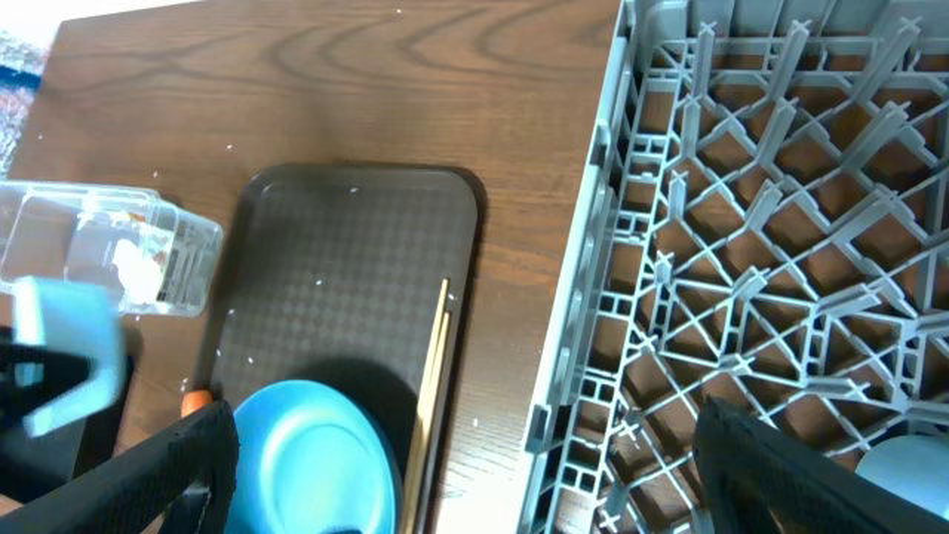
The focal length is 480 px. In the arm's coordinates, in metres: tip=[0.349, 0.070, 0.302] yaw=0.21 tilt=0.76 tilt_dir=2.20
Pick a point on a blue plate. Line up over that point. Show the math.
Blue plate: at (318, 484)
Going straight down, the gripper lands at: (615, 403)
Error right in the picture ≈ -0.274 m
Error up in the picture ≈ -0.077 m
Picture right, in the arm's axes = (cos(yaw), sin(yaw)) = (cos(0.21), sin(0.21)) = (0.978, 0.208)
Picture up, in the arm's axes = (-sin(yaw), cos(yaw)) = (-0.208, 0.978)
Move = error right × picture right + error up × picture up = -0.274 × (0.978, 0.208) + (-0.077) × (-0.208, 0.978) = (-0.252, -0.132) m
Goal = tip + move = (0.349, 0.070) + (-0.252, -0.132) = (0.097, -0.062) m
Length of the move = √((-0.252)² + (-0.132)²) = 0.284 m
Lined up to begin with (within 0.02 m)? 0.284 ≥ 0.02, so no
